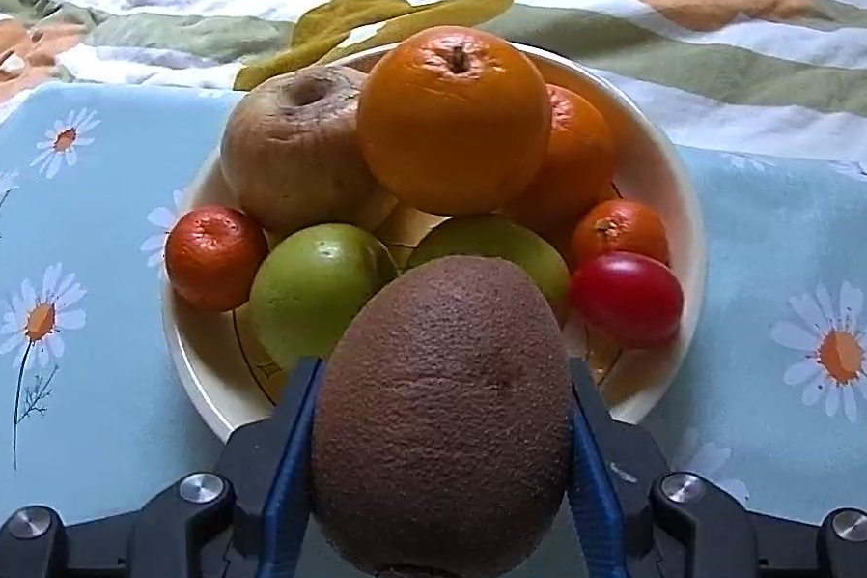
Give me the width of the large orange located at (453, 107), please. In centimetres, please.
about 5.6 cm
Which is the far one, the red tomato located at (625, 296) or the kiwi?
the red tomato
